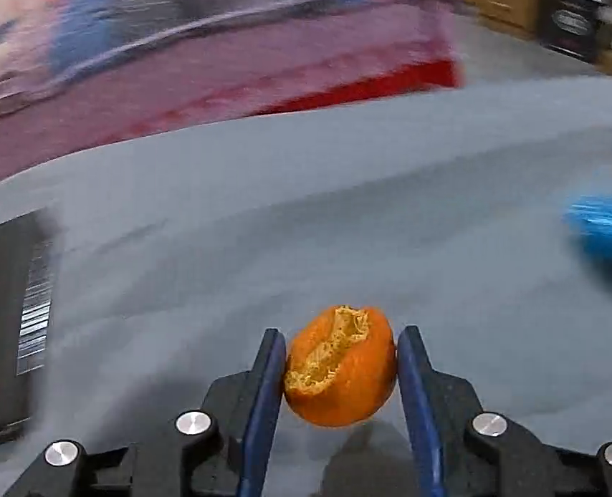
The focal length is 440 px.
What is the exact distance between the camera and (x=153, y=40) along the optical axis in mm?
824

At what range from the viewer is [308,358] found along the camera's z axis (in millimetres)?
116

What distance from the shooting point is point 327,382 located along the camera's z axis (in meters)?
0.109

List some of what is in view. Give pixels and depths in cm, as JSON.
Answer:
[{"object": "orange peel", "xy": [340, 376], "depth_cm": 11.0}, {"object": "grey cloth", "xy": [233, 222], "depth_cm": 23.2}]

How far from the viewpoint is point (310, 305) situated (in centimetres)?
19.6

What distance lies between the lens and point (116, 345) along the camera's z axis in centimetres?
19.1

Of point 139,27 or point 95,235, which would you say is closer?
point 95,235

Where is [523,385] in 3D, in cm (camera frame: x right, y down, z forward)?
(8.4, 5.4, 15.2)

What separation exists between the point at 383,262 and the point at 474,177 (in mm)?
79

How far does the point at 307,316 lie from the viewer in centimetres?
19.2

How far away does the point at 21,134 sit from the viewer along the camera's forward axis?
795 millimetres

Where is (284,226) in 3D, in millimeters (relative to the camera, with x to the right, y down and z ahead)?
(-11, -11, 226)

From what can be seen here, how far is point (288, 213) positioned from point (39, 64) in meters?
0.873

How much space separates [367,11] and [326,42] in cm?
13.2

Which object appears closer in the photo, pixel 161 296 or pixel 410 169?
pixel 161 296

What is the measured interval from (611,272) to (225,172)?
0.228 m

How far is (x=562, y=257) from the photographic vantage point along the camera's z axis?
0.193 meters

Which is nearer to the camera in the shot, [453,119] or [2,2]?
[453,119]
